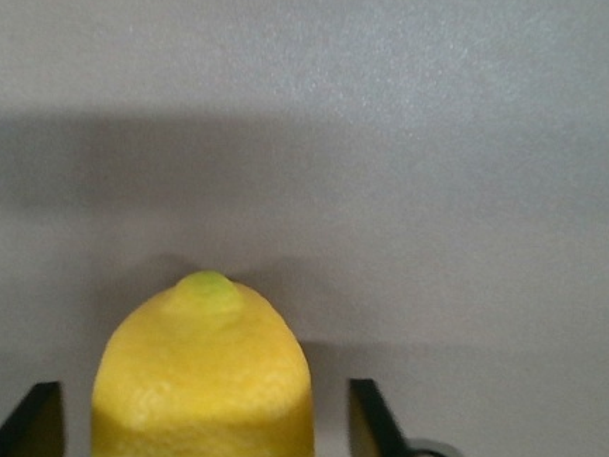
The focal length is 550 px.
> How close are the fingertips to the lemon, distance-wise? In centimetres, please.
3.9 cm
